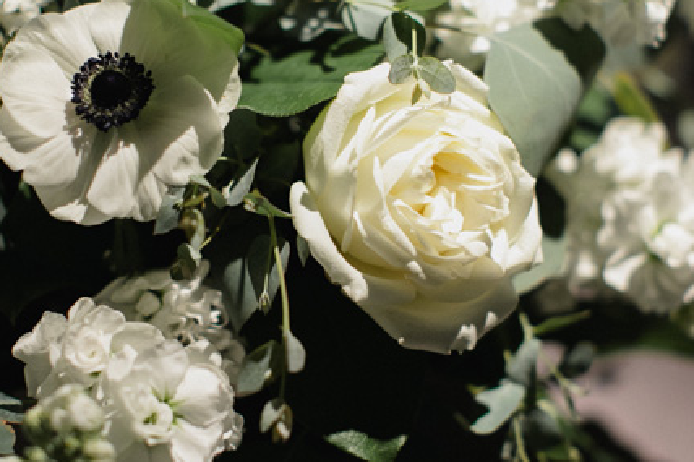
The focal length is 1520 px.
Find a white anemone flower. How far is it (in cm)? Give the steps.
Position in the image: (117, 104)
Endpoints: (13, 169), (234, 29)
Size in the image = √((234 − 13)² + (169 − 29)²) = 262 px
Real size ≈ 7.6 cm
Distance = focal length × real size ÷ size in the image = 1520 × 7.6 ÷ 262 = 44.1 cm
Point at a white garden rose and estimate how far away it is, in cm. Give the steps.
Position in the image: (417, 208)
Endpoints: (362, 72), (475, 341)
Size in the image = √((475 − 362)² + (341 − 72)²) = 292 px
Real size ≈ 8.5 cm
Distance = focal length × real size ÷ size in the image = 1520 × 8.5 ÷ 292 = 44.2 cm
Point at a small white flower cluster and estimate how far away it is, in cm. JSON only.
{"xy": [125, 409], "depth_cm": 41.8}
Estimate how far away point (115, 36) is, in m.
0.448
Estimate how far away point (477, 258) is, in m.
0.433
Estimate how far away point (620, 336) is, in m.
0.609
